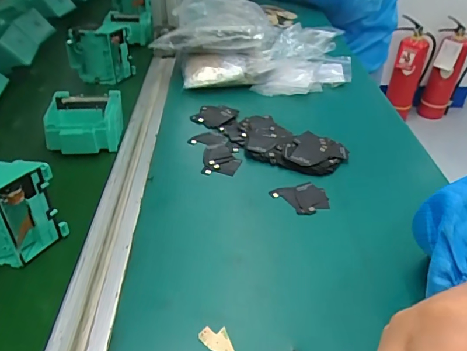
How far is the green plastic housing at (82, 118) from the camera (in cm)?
43.3
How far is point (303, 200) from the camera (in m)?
0.361
